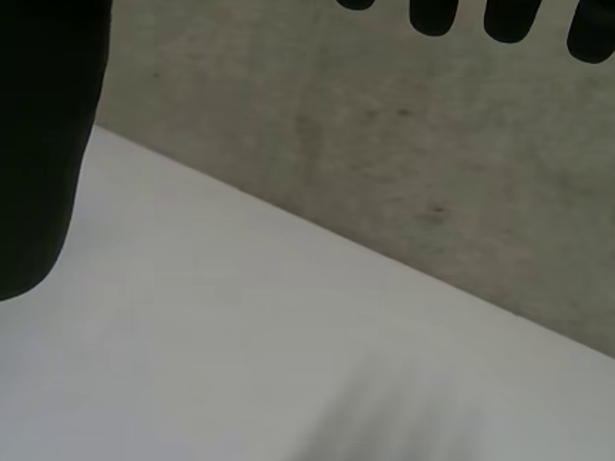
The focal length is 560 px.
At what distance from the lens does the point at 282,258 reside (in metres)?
0.616

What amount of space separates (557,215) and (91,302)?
47.0cm

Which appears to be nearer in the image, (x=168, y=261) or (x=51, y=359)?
(x=51, y=359)

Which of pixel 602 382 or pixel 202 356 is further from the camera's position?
pixel 602 382

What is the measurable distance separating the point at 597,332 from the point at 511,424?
0.797 ft

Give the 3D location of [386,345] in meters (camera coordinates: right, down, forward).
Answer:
(0.073, 0.105, 0.513)

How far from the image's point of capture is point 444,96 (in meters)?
0.615

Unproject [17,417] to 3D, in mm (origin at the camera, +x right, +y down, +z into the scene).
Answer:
(-180, 117, 355)

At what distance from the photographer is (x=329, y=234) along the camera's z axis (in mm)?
695

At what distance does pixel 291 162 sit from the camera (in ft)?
2.330

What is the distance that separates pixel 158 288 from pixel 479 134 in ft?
1.218

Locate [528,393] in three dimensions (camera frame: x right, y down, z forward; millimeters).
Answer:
(192, 141, 475)

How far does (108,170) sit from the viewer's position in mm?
708

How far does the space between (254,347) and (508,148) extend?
346 mm

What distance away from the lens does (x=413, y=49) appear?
0.619 m

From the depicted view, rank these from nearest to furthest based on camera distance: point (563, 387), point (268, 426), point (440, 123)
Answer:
point (268, 426) → point (563, 387) → point (440, 123)

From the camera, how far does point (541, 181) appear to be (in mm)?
591

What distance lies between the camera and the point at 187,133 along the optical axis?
76.7cm

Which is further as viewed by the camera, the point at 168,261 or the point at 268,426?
the point at 168,261

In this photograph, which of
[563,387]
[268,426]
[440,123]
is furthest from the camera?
[440,123]

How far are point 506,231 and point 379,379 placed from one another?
0.258 m

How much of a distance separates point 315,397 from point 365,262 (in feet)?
0.829

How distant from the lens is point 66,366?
15.88 inches
